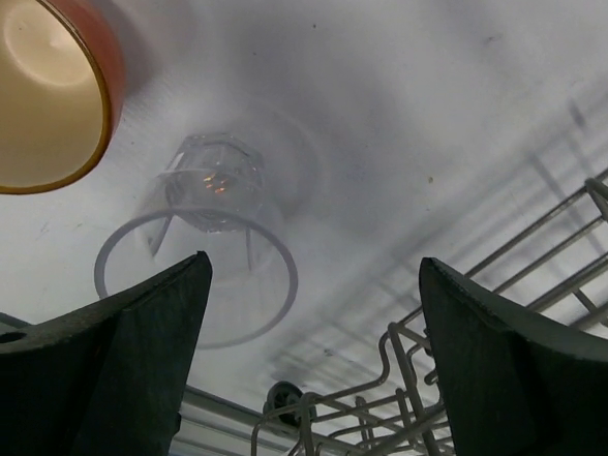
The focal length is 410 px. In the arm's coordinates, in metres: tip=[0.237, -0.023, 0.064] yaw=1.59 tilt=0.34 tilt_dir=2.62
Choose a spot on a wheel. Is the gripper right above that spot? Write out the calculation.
Wheel: pixel (277, 399)
Spot straight below the gripper: (297, 184)
Error right in the image ≈ -0.020 m
Error up in the image ≈ -0.149 m
Image right, in the arm's axes = (cos(yaw), sin(yaw)) = (cos(1.59), sin(1.59)) = (-0.019, 1.000)
Image up, in the arm's axes = (-sin(yaw), cos(yaw)) = (-1.000, -0.019)
Move = error right × image right + error up × image up = -0.020 × (-0.019, 1.000) + (-0.149) × (-1.000, -0.019) = (0.149, -0.017) m
New position = tip + move = (0.237, -0.023) + (0.149, -0.017) = (0.386, -0.040) m
Distance to move = √(0.149² + (-0.017)²) = 0.150 m
Lined up (within 0.02 m)? 0.150 ≥ 0.02, so no
